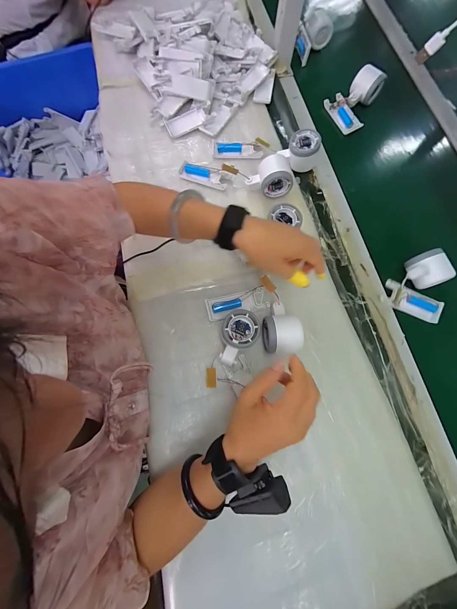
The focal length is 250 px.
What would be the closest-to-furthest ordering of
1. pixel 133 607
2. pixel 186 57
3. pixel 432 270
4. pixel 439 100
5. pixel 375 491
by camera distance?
1. pixel 133 607
2. pixel 375 491
3. pixel 432 270
4. pixel 186 57
5. pixel 439 100

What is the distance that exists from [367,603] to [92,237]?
562mm

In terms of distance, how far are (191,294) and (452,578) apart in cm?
53.9

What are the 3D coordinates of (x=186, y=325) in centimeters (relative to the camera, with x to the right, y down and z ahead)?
(-6.9, 3.6, 41.2)

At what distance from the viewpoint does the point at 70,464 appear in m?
0.219

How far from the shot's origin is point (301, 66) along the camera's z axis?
615 mm

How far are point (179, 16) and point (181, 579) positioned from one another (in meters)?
1.063

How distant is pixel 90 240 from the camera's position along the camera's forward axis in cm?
27.8

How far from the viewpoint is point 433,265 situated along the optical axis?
1.353 feet

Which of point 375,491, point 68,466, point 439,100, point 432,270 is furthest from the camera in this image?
point 439,100

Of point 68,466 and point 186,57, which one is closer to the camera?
point 68,466

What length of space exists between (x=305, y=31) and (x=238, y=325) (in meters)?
0.757

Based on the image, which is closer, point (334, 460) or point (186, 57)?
point (334, 460)

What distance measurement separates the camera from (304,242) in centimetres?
31.2

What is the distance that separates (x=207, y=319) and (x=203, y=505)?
244 mm

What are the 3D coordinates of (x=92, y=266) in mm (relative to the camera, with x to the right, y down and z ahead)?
(-161, -45, 293)

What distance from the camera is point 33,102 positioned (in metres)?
0.727

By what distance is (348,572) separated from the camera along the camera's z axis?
0.327 meters

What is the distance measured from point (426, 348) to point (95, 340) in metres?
0.821

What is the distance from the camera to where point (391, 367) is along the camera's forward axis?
0.406 m

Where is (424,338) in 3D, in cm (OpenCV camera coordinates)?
(56.0, 9.6, 70.8)

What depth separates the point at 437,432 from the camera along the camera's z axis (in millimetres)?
375
